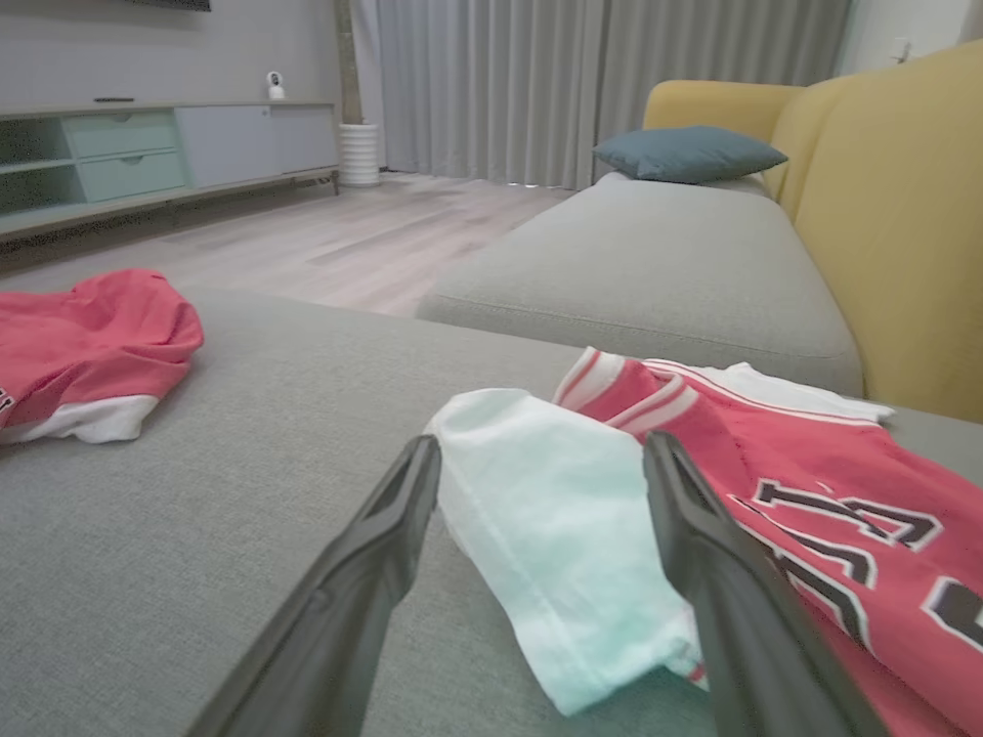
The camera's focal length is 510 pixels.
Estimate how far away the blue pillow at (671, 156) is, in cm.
157.5
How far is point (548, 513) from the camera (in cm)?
18.2
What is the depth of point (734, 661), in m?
0.066
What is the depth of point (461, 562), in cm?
21.1
